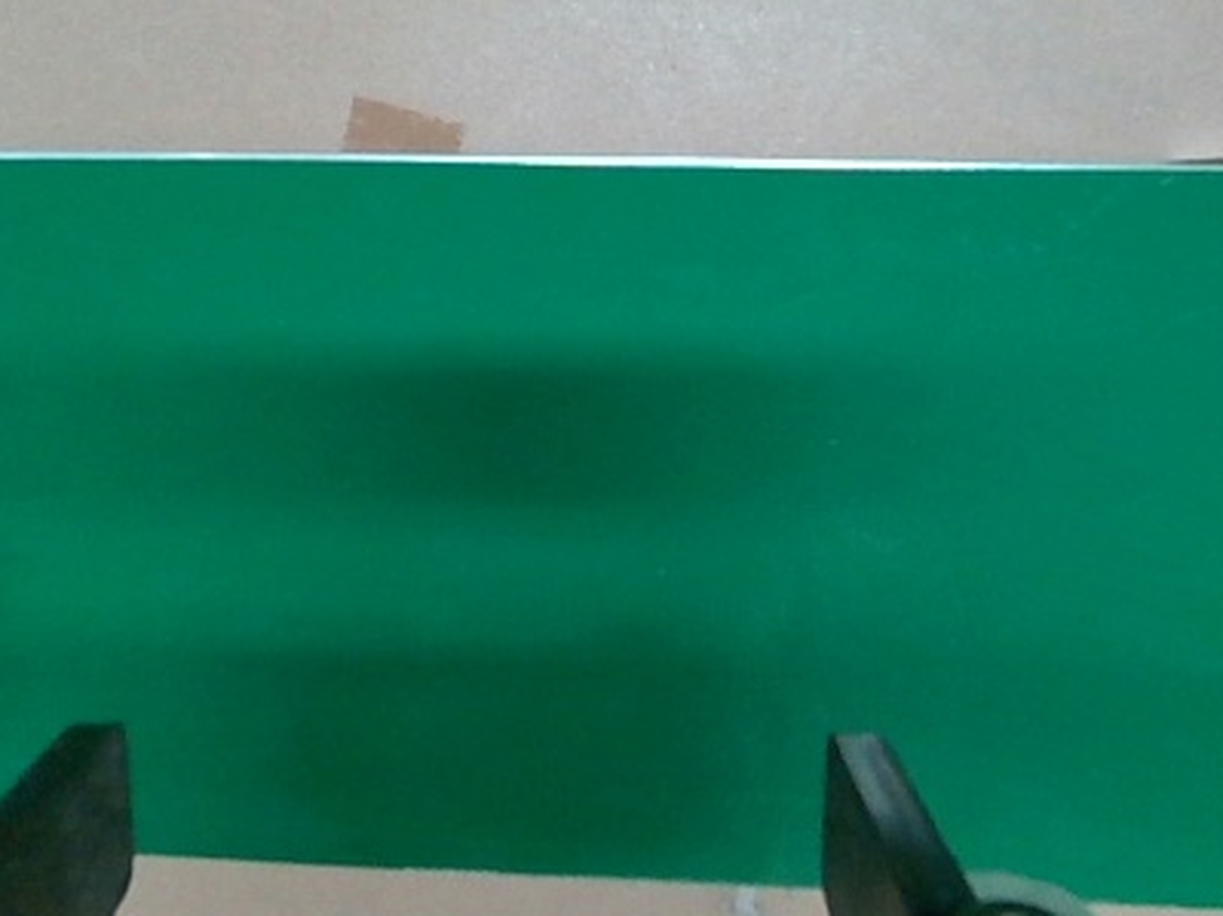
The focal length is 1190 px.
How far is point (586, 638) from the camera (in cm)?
23.9
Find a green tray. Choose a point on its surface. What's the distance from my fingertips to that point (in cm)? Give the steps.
Where the fingertips would meet: at (487, 765), depth ≈ 16.4 cm
Green tray: at (479, 513), depth ≈ 23.7 cm
Forward = object depth − fingertip depth = 23.7 − 16.4 = 7.3 cm
Right of the fingertips ≈ -0.6 cm
Down from the fingertips ≈ -2.4 cm
Straight-line distance = √(forward² + right² + down²) = √(7.3² + (-0.6)² + (-2.4)²) = 7.7 cm
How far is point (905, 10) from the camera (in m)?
0.287
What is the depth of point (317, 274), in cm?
23.4
